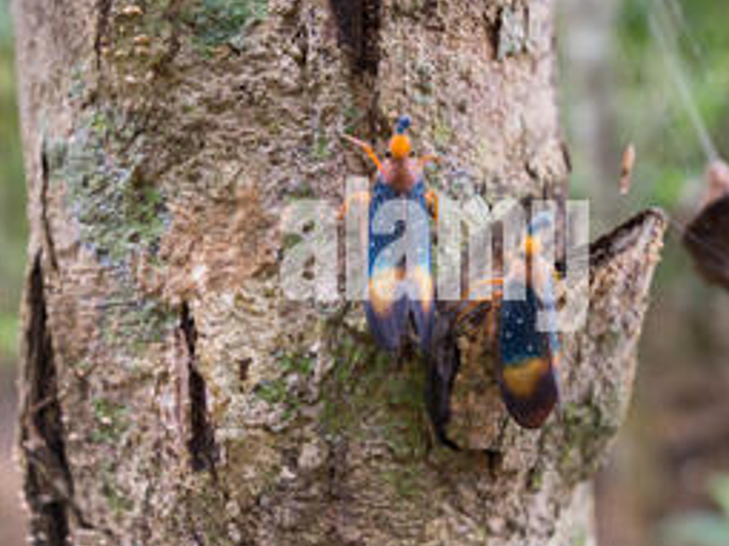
**Question:** Tell me the distance from the camera to point <610, 407>. Use m.
**Answer:** 0.158

**Question:** Camera distance of the orange and blue insect at pixel <398, 247> in m?
**Answer:** 0.140

**Question:** i need the depth for point <78, 67>
Use m.
**Answer:** 0.149

